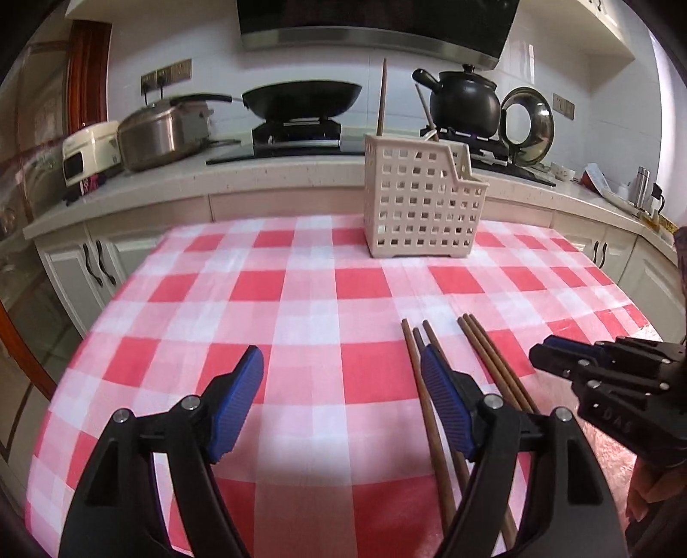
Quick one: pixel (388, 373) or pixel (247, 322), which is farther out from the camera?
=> pixel (247, 322)
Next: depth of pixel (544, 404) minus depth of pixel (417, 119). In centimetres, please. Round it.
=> -68
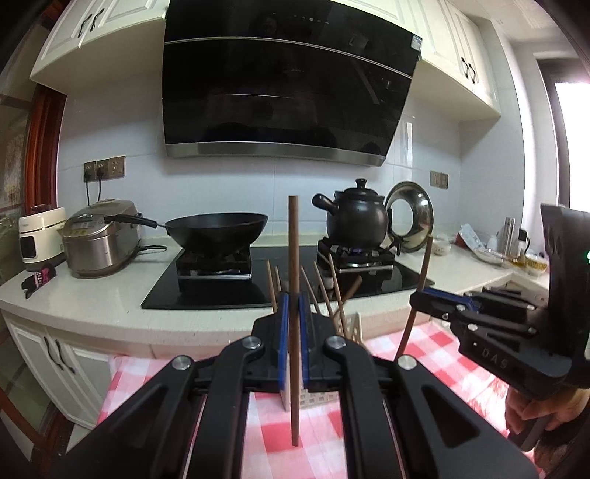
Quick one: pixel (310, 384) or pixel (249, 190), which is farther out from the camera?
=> pixel (249, 190)
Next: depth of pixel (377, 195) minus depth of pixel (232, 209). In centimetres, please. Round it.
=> -23
